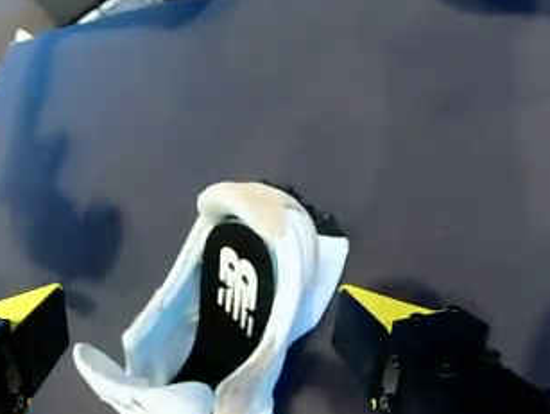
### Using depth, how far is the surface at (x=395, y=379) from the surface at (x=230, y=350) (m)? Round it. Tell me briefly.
The estimated distance from the surface at (x=230, y=350) to the surface at (x=395, y=379) is 0.20 meters.

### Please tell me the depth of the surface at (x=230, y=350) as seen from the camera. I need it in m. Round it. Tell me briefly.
The depth of the surface at (x=230, y=350) is 0.25 meters.

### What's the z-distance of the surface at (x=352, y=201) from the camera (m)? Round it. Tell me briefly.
Relative to the camera, the surface at (x=352, y=201) sits at a depth of 0.31 meters.

